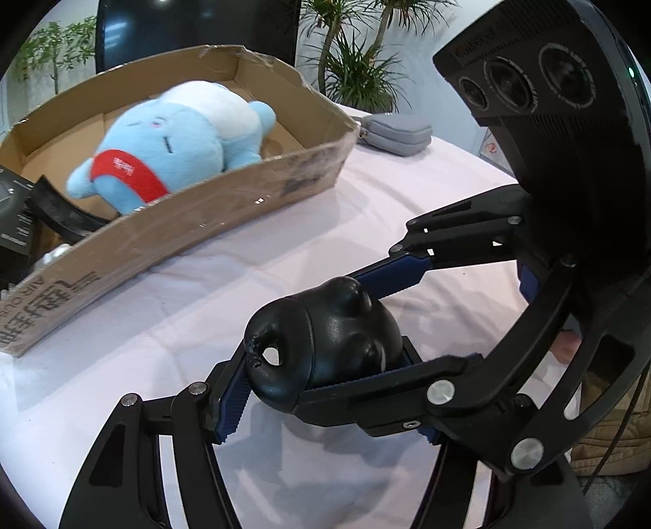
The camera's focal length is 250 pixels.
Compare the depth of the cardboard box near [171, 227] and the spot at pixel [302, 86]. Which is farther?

the spot at pixel [302, 86]

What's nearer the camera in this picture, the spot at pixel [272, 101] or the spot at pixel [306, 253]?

the spot at pixel [306, 253]

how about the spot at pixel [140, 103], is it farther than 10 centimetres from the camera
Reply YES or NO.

YES

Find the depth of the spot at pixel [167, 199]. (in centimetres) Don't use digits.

twelve centimetres

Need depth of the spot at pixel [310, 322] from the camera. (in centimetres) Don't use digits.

nine centimetres

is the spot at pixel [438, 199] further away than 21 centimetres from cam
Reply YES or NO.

YES

